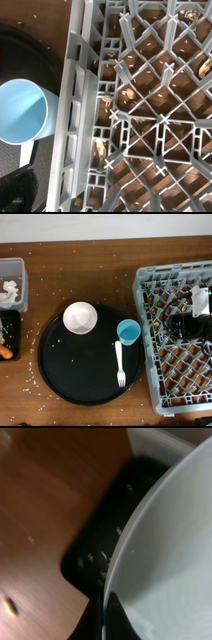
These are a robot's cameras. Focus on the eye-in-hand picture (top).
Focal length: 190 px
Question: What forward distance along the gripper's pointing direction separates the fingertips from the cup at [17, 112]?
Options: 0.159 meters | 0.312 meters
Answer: 0.159 meters

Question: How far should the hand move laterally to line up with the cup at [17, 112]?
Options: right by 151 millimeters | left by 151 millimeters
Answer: left by 151 millimeters

